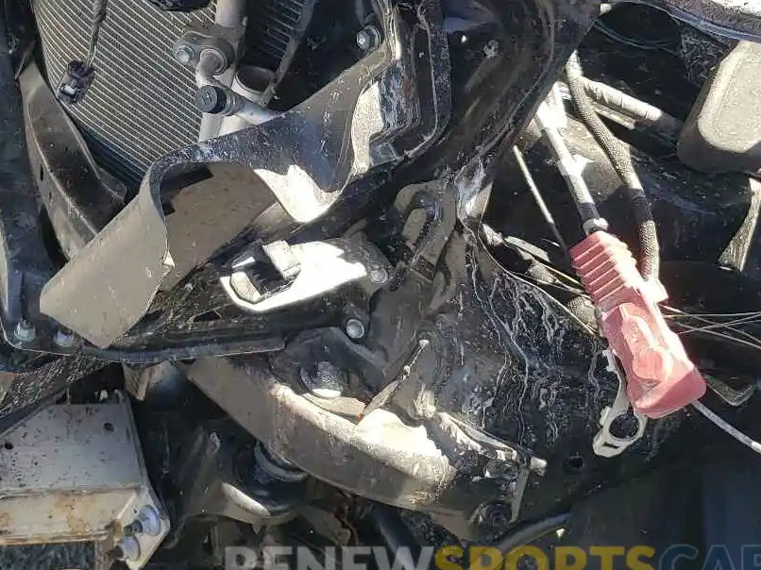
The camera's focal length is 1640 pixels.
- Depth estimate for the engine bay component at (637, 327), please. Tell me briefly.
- Depth: 105.9 cm.
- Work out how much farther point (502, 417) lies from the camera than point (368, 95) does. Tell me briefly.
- By about 22.5 cm.
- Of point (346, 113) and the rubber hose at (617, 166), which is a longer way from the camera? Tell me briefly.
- the rubber hose at (617, 166)
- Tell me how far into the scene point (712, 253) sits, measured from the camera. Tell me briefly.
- About 120.0 cm.
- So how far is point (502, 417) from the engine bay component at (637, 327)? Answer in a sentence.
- I'd say 15.2 cm.
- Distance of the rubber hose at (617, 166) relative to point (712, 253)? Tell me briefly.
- Somewhere around 10.3 cm.
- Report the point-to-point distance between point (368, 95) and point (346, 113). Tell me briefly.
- Looks like 1.7 cm.
